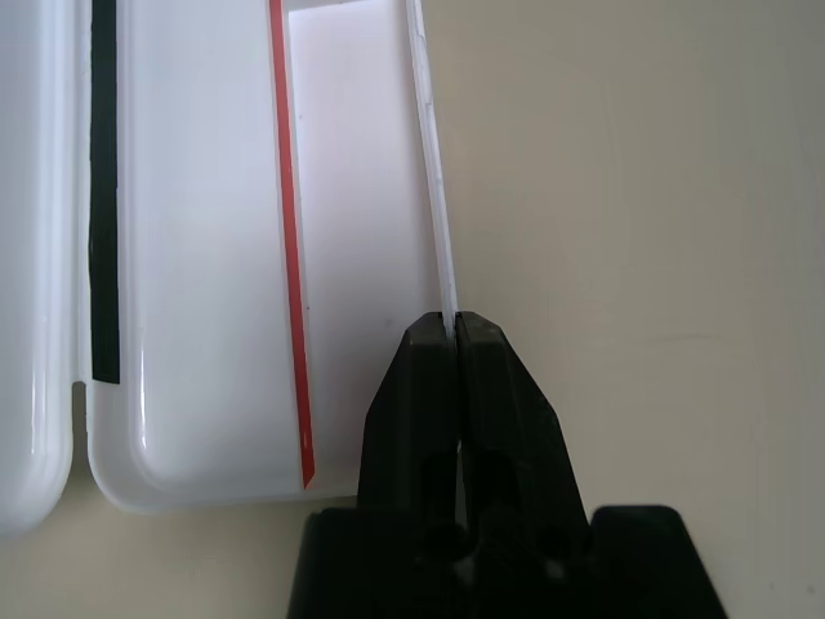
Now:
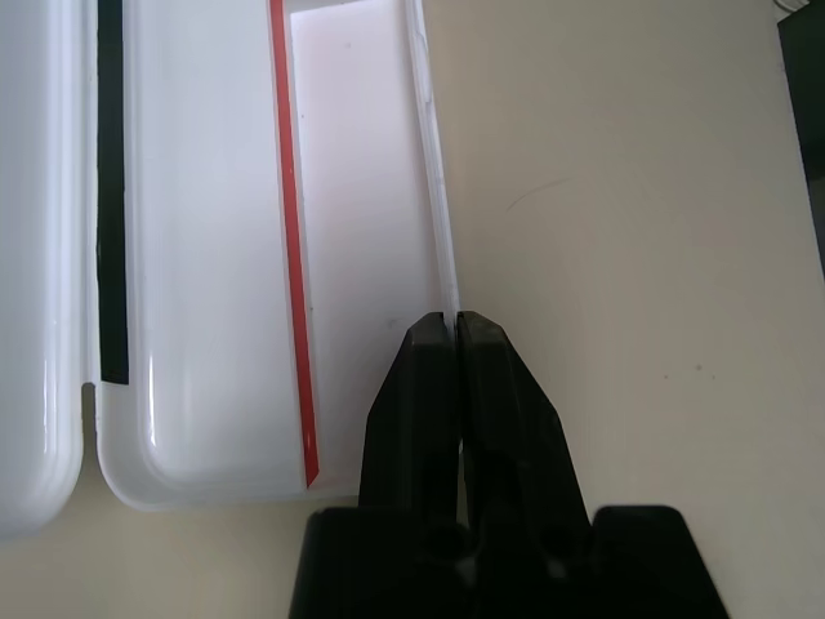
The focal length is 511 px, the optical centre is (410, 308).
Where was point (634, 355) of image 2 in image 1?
[751, 551]
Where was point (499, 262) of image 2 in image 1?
[631, 398]
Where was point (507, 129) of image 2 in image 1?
[675, 262]
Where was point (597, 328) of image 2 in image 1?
[718, 506]
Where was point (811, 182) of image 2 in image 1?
out of view
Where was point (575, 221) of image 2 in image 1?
[723, 383]
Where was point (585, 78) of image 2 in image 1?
[771, 238]
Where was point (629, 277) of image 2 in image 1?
[766, 464]
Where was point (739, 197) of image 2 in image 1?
out of view
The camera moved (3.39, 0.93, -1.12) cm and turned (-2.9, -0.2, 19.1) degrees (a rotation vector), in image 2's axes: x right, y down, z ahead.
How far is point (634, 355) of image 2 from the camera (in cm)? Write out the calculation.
Same point in image 1: (751, 551)
Lens distortion: small
With the camera's turn undone = (751, 551) rotated by (2.9, 0.2, -19.1) degrees = (804, 399)
Shift in x = 804 − 634 = 170 px
Pixels from centre = 804 − 410 = 394 px
Depth = (focal length × move right − pixels from centre × move ahead) / shift = (511 × 3.39 − 394 × (-1.12)) / 170 = (1732.29 − (-441.28)) / 170 = 2173.57 / 170 = 12.8 cm
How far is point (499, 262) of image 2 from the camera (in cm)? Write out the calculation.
Same point in image 1: (631, 398)
Lens distortion: small
With the camera's turn undone = (631, 398) rotated by (2.9, 0.2, -19.1) degrees = (645, 295)
Shift in x = 645 − 499 = 146 px
Pixels from centre = 645 − 410 = 235 px
Depth = (focal length × move right − pixels from centre × move ahead) / shift = (511 × 3.39 − 235 × (-1.12)) / 146 = (1732.29 − (-263.2)) / 146 = 1995.49 / 146 = 13.7 cm
